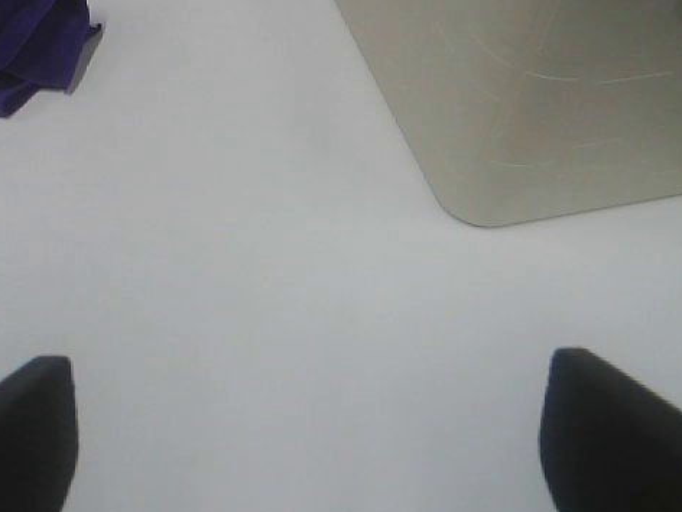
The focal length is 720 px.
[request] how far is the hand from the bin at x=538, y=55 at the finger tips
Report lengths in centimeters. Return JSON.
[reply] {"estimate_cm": 27.0}
